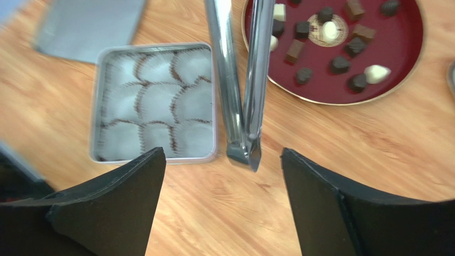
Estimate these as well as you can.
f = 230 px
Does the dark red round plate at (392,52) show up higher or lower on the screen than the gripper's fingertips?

Higher.

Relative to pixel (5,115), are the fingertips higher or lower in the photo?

Lower.

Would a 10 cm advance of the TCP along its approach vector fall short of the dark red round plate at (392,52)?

Yes.

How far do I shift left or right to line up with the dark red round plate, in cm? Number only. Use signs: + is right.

+28.9

